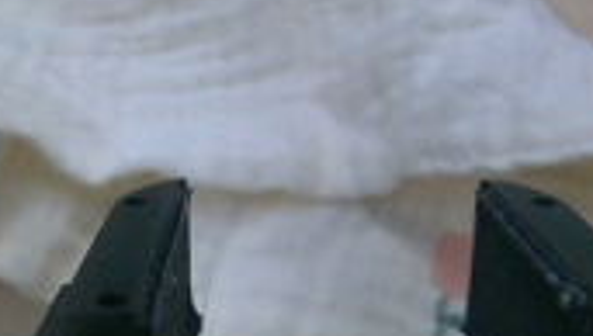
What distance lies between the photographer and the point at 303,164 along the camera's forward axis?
15.8cm

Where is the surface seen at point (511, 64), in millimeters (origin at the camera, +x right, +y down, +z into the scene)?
(36, -17, 128)

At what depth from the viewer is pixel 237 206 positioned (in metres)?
0.170

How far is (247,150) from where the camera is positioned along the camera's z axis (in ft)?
0.526

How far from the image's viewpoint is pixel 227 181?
16.2 centimetres

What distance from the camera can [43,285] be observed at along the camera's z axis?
0.539 feet

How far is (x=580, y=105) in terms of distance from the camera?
0.384 feet

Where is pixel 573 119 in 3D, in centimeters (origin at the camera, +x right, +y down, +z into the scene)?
(4.1, -0.7, 11.5)

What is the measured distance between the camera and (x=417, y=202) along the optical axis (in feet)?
0.526

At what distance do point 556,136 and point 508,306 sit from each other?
0.130ft

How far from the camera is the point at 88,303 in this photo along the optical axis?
0.067m

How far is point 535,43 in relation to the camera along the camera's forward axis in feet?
0.425

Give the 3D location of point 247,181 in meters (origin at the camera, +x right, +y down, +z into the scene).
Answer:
(-0.010, 0.003, 0.161)
